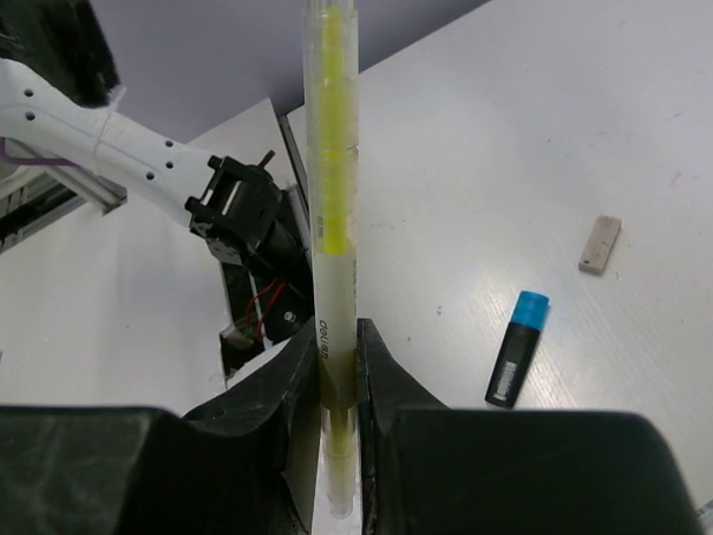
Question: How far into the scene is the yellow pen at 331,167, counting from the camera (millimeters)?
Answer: It's 93 millimeters away.

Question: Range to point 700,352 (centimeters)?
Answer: About 35.4 centimeters.

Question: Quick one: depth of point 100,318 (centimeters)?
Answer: 62.8 centimeters.

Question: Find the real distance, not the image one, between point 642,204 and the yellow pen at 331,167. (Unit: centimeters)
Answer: roughly 42.9 centimeters

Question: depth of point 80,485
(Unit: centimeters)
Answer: The depth is 3.1 centimeters.

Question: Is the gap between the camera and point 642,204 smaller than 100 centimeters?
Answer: Yes

